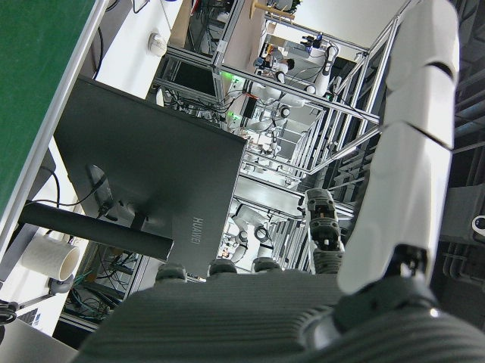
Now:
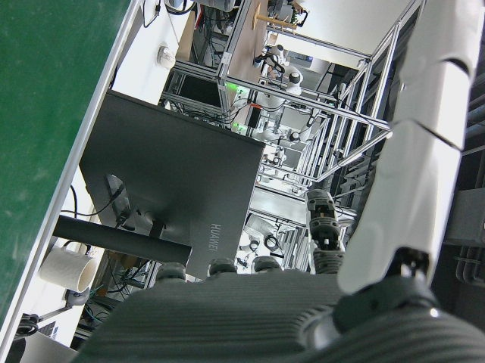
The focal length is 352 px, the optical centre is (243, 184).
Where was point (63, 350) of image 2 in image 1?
[46, 340]
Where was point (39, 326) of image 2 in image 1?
[19, 313]
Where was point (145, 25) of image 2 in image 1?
[135, 10]
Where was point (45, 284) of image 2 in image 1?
[27, 272]
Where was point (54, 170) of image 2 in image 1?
[13, 166]
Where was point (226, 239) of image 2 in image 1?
[208, 233]
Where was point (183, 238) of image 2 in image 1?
[166, 231]
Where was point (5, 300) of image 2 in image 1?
out of view
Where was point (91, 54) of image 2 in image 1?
[54, 46]
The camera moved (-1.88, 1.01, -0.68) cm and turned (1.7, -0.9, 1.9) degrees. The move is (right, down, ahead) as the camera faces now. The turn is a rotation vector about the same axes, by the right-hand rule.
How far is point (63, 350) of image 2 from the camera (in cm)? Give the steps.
Same point in image 1: (46, 340)
Lens distortion: small
Without the rotation = (46, 340) rotated by (-1.7, 0.9, -1.9) degrees = (56, 358)
Parallax in y = 358 - 350 = 8 px, too small to triangulate
Depth ≈ 74.8 cm
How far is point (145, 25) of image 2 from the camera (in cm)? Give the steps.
Same point in image 1: (135, 10)
Lens distortion: small
Without the rotation = (135, 10) rotated by (-1.7, 0.9, -1.9) degrees = (137, 27)
Parallax in x = 137 - 145 = -8 px, too small to triangulate
Depth ≈ 94.6 cm
